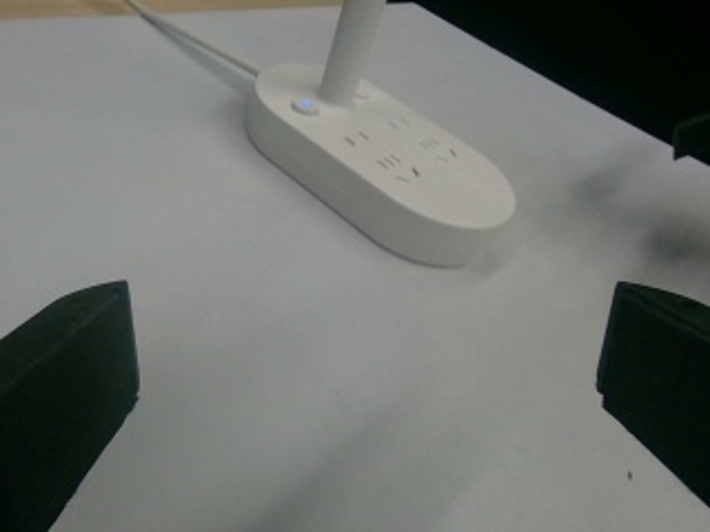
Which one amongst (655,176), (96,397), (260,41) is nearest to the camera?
(96,397)

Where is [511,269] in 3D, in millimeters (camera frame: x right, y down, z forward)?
(91, 2, 287)

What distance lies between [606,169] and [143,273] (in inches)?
15.51

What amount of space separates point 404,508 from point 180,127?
238 millimetres

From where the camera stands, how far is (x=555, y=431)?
8.43 inches

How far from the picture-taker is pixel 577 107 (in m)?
0.522

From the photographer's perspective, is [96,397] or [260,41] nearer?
[96,397]

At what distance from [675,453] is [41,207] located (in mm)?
240

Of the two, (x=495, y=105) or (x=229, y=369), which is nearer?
(x=229, y=369)

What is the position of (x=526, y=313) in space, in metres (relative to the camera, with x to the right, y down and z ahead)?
(0.091, 0.026, 0.264)

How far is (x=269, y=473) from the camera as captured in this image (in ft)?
0.533

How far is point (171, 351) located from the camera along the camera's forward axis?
18.2cm

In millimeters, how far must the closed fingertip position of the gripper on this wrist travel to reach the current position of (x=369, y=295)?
122

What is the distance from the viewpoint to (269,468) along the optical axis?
6.43 inches

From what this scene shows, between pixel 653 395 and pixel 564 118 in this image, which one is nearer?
pixel 653 395

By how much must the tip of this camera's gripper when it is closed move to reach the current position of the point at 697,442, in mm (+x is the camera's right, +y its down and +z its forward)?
(49, 18, -40)

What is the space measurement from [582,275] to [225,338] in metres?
0.223

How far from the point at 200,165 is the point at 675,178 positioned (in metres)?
0.432

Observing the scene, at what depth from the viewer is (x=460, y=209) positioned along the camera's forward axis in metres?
0.255

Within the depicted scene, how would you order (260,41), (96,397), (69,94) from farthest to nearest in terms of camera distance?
(260,41)
(69,94)
(96,397)

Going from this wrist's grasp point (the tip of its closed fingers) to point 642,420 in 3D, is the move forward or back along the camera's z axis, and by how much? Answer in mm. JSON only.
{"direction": "back", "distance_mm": 31}

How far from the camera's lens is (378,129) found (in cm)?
29.3

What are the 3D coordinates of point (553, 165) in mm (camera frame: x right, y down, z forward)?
(162, -83, 406)

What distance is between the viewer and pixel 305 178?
273 millimetres

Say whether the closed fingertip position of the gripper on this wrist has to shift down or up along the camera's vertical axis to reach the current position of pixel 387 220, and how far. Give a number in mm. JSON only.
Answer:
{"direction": "up", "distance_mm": 31}

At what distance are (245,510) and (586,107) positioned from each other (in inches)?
21.15

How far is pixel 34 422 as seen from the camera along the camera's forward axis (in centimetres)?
5.9
